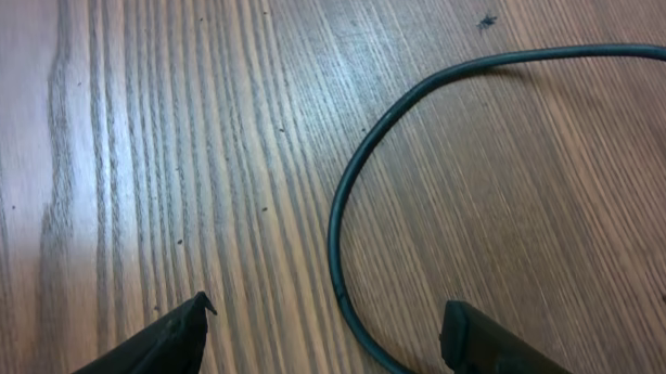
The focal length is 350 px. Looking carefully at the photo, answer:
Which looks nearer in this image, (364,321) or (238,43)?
(364,321)

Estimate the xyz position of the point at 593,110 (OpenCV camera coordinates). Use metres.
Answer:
(0.134, -0.040, 0.181)

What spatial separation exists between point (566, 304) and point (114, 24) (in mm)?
267

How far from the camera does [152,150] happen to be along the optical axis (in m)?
0.172

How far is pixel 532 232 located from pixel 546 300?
1.23 inches

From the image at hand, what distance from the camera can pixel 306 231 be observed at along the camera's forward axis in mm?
165

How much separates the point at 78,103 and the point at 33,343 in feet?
0.376

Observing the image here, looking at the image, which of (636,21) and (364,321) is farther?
(636,21)

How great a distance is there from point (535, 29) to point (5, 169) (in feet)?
0.923

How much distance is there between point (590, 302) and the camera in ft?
0.526

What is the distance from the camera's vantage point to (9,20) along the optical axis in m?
0.187

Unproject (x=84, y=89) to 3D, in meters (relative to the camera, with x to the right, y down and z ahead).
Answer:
(-0.128, -0.050, 0.179)

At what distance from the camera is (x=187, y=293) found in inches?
6.23

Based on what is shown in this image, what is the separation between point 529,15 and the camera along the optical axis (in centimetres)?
19.2

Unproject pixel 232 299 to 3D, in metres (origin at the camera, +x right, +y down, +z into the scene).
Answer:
(-0.045, 0.051, 0.158)

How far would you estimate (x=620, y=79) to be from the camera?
7.28 inches

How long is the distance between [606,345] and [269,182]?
0.170m

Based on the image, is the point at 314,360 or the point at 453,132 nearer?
the point at 314,360

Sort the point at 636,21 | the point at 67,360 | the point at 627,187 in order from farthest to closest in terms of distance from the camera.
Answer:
the point at 636,21 → the point at 627,187 → the point at 67,360

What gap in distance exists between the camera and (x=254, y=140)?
0.174 meters

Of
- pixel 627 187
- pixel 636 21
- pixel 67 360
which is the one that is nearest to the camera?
pixel 67 360

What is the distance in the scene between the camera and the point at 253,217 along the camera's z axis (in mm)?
166

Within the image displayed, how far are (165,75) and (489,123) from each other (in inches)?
6.62
